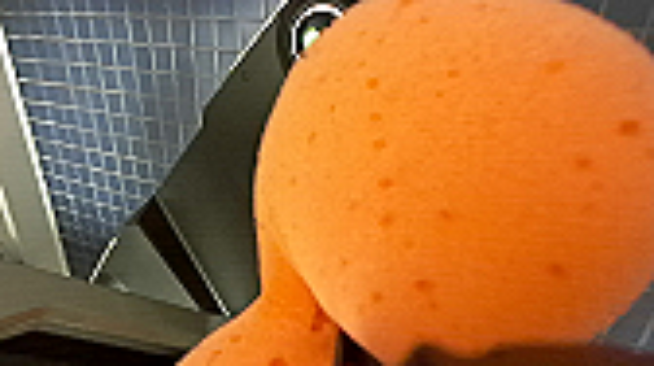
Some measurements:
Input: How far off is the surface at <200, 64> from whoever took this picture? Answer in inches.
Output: 25.6 in
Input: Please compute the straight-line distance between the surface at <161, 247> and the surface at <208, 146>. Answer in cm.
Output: 17.6 cm
